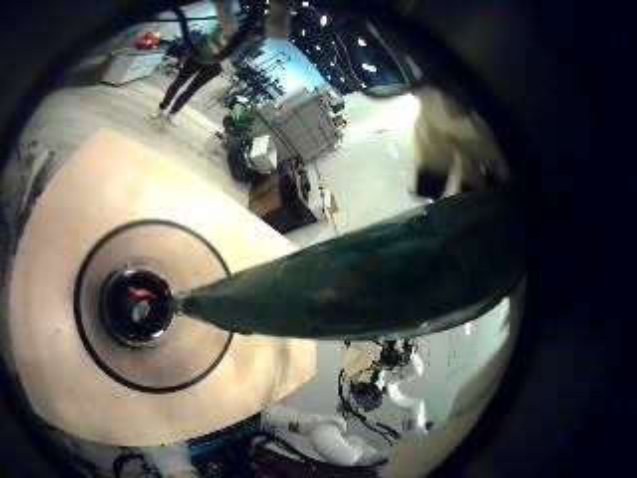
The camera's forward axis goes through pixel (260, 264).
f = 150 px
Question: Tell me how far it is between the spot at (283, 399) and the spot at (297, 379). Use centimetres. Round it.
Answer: 102 centimetres.

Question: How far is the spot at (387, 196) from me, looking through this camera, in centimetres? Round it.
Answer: 109 centimetres.

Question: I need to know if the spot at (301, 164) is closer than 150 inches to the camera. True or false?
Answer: True.

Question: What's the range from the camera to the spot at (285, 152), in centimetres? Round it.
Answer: 176 centimetres.

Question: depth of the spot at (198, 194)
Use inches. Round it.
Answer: 16 inches.

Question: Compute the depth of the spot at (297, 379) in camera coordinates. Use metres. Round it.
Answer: 0.58 metres.

